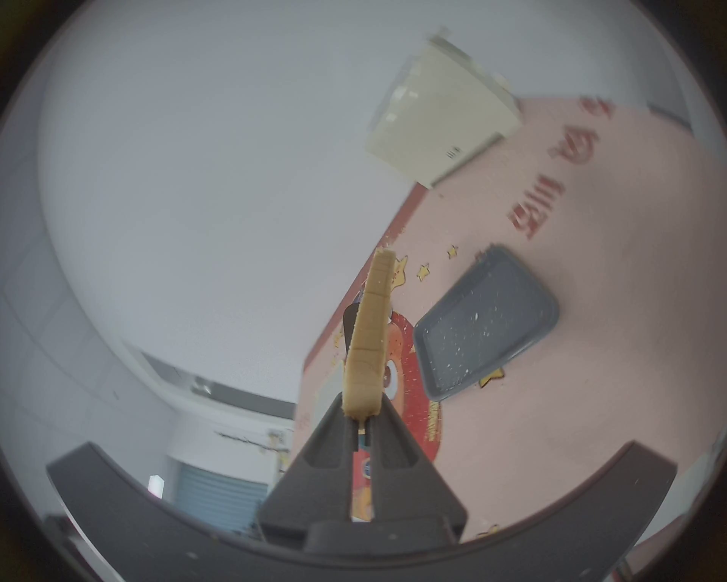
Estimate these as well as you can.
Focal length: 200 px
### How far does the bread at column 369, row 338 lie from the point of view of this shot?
Its depth is about 7.2 centimetres.

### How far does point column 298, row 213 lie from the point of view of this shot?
Its depth is about 49.2 centimetres.

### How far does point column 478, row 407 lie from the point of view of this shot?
Its depth is about 14.8 centimetres.

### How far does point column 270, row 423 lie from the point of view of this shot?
Its depth is about 234.3 centimetres.

